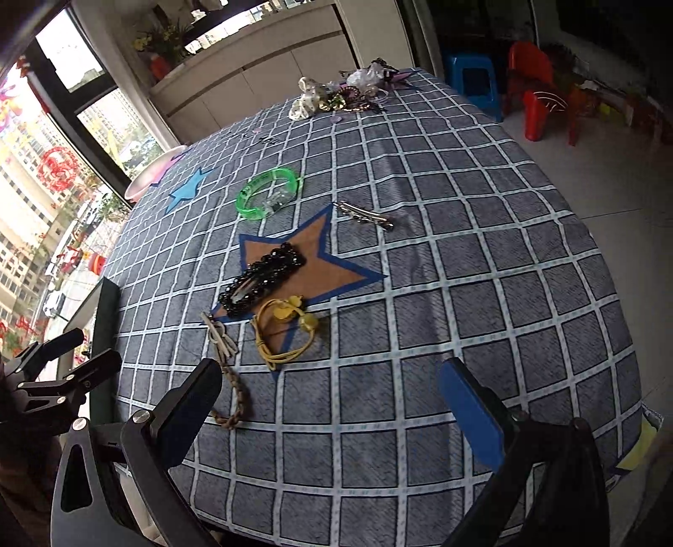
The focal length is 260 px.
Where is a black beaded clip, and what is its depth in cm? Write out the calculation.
Location: (263, 278)
Edge pixels: (225, 310), (295, 248)
Size in pixels = √((295 − 225)² + (310 − 248)²) = 94 px
Actual size ≈ 8.0 cm
Distance = focal length × actual size ÷ size in pixels = 260 × 8.0 ÷ 94 = 22.1 cm
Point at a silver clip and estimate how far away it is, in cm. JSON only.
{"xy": [364, 215], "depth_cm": 20.8}
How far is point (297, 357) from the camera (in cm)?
17.3
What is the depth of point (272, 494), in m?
0.127
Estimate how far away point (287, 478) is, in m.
0.132
